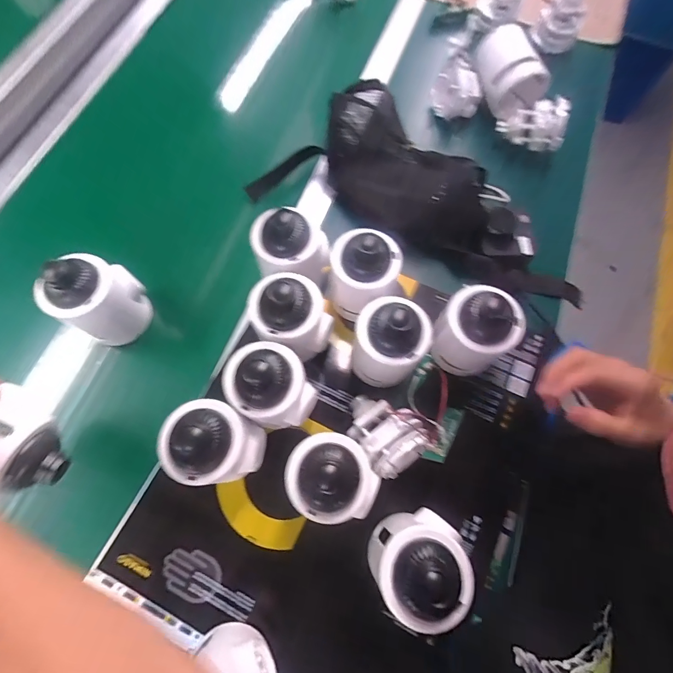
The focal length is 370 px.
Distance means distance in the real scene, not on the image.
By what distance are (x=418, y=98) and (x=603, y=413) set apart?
0.614 m

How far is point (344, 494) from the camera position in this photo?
31.5 centimetres

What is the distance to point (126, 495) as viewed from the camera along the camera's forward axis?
503 millimetres

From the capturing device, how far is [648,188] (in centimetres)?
143.9

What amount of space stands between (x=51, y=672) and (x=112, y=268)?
352 millimetres

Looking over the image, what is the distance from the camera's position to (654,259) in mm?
1599

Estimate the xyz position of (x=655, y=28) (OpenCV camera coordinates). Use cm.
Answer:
(63.2, -61.0, 73.3)

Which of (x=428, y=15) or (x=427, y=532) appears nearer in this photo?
(x=427, y=532)

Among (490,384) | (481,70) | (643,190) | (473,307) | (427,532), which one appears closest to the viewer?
(427,532)

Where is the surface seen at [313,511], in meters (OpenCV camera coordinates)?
(-0.019, 0.150, 0.317)

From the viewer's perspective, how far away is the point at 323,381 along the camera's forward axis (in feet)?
1.475

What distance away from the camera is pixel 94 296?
15.13 inches

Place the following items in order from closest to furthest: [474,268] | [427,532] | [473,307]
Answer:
[427,532], [473,307], [474,268]

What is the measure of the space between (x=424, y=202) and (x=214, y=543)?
19.00 inches

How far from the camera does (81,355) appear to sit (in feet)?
1.530

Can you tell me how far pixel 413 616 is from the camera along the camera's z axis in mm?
287

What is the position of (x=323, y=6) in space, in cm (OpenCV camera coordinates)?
(-2.4, -59.4, 66.7)

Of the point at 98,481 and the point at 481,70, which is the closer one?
the point at 98,481

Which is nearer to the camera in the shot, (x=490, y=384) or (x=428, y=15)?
(x=490, y=384)

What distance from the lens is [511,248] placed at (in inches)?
18.56

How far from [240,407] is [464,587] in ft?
0.788

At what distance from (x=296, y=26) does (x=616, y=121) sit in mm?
1159

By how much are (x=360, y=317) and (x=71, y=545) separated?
450 mm
